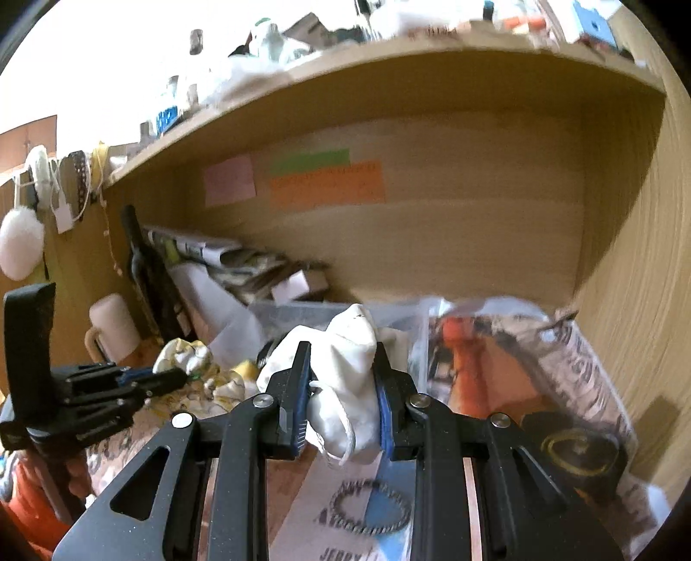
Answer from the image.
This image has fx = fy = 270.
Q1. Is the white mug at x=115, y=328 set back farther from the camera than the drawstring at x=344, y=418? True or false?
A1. true

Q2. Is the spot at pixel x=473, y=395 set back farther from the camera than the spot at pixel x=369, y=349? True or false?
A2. true

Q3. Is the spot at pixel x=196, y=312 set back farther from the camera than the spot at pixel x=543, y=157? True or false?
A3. true

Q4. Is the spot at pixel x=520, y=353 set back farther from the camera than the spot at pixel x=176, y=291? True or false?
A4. false

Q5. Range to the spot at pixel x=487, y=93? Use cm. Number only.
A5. 19.0

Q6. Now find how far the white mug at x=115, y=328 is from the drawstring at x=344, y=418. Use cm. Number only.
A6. 47.2

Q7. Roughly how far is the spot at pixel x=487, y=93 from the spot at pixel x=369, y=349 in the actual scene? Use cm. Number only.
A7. 27.9

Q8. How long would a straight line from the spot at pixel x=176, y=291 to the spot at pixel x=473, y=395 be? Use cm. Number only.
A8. 46.8

